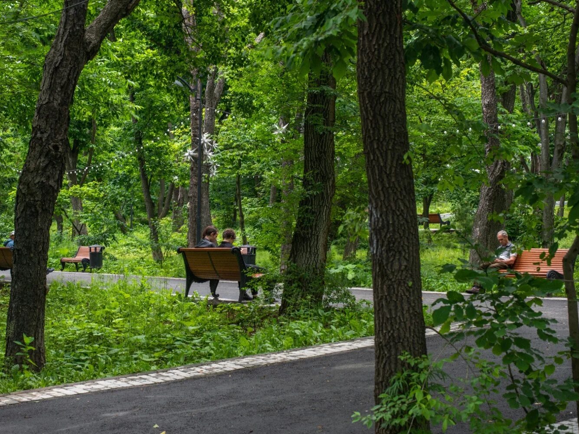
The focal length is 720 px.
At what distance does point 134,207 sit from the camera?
170 feet

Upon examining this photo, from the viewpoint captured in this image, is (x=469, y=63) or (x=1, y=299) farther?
(x=1, y=299)

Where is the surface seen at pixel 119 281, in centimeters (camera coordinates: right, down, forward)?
(-381, 145, 1623)

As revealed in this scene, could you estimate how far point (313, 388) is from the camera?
687cm

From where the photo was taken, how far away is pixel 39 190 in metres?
7.93

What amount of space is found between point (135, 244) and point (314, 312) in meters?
22.6

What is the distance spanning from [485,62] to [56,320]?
9.08 metres

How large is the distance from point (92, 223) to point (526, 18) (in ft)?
69.9

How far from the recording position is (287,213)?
1168 cm

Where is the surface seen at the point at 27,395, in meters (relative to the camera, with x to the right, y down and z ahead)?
(-2.46, 1.67, 6.78)

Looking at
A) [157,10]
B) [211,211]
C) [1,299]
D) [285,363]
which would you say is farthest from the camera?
[211,211]

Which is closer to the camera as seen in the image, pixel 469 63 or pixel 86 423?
pixel 86 423

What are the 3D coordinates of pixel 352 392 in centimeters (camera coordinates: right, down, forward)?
(59, 164, 672)

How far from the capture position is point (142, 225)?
138ft

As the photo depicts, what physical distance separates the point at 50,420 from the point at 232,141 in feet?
73.0

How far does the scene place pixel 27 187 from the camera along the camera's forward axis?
26.0 ft

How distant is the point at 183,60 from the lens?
42.5 ft

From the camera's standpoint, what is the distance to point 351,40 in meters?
4.40

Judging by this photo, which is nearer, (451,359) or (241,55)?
(451,359)

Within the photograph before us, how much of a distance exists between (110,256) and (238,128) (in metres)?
9.16

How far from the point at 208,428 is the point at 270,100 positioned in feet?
26.7

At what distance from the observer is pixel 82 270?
25505mm

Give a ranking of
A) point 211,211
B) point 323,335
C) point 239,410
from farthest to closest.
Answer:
point 211,211 → point 323,335 → point 239,410
